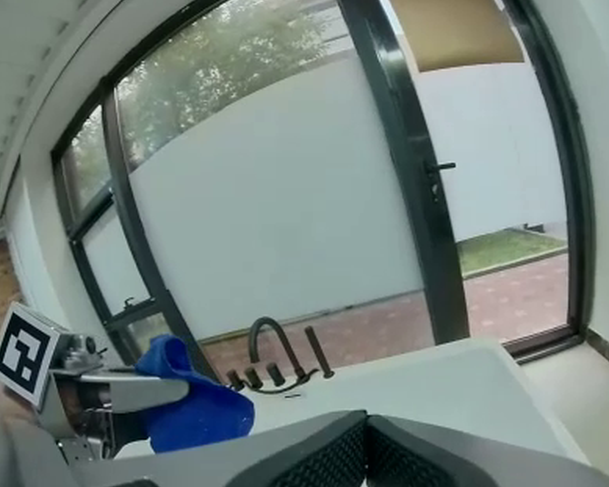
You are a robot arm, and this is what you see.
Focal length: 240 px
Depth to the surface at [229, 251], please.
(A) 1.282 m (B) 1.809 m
(A)
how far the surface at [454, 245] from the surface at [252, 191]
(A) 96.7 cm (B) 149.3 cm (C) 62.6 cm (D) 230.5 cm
(A)
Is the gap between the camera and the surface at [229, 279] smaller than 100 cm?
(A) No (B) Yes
(A)
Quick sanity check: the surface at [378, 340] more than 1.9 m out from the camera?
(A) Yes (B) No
(B)
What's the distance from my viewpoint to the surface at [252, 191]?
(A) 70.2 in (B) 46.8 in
(B)
